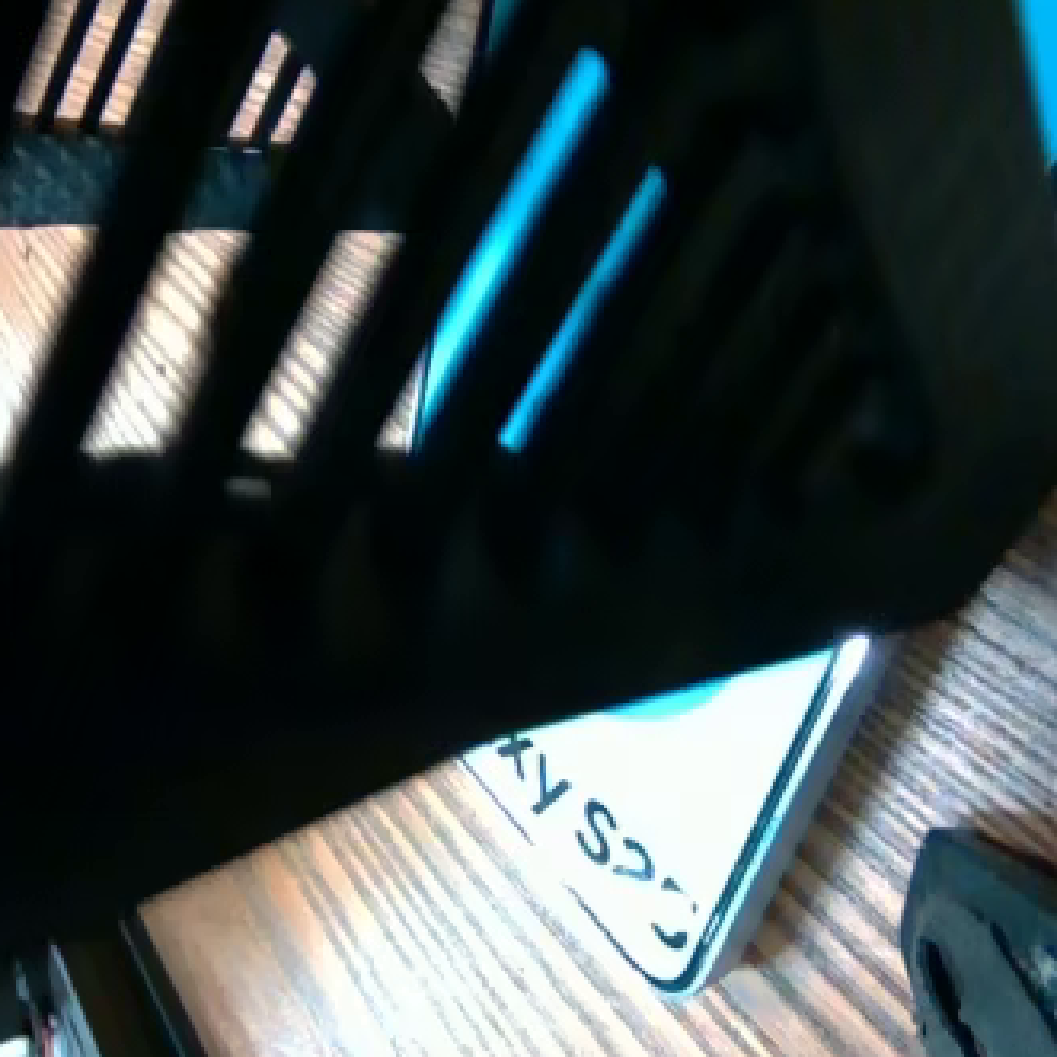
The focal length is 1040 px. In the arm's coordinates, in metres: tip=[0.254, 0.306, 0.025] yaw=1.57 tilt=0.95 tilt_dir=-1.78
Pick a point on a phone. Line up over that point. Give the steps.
Phone: at (656, 790)
Going straight down, the gripper lands at: (688, 754)
Gap right in the image ≈ -0.004 m
Gap up in the image ≈ -0.007 m
Image right, in the arm's axes = (cos(yaw), sin(yaw)) = (cos(1.57), sin(1.57)) = (0.001, 1.000)
Image up, in the arm's axes = (-sin(yaw), cos(yaw)) = (-1.000, 0.001)
Move = gap right × image right + gap up × image up = -0.004 × (0.001, 1.000) + (-0.007) × (-1.000, 0.001) = (0.007, -0.004) m
Target = tip + move = (0.254, 0.306) + (0.007, -0.004) = (0.261, 0.302) m
Length of the move = √(0.007² + (-0.004)²) = 0.008 m
Lined up before the move (within 0.02 m)? 0.008 < 0.02, so yes
